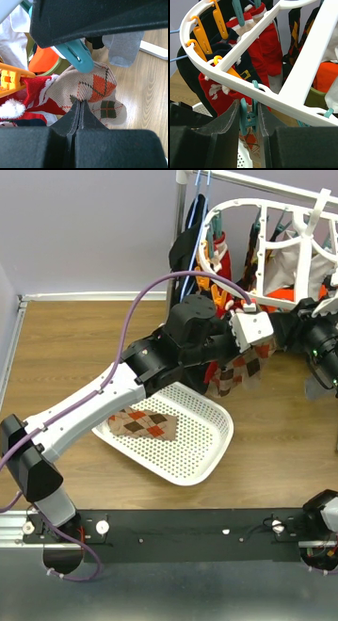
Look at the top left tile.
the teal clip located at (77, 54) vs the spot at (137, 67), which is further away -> That's the spot at (137, 67).
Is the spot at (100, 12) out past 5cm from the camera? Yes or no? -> yes
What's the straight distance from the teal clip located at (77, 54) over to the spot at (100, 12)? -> The distance is about 3.6cm.
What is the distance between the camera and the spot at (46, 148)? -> Close to 3.6cm.
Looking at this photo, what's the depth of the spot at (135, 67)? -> 49.7cm from the camera.
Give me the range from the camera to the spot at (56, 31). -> Maybe 7.3cm.
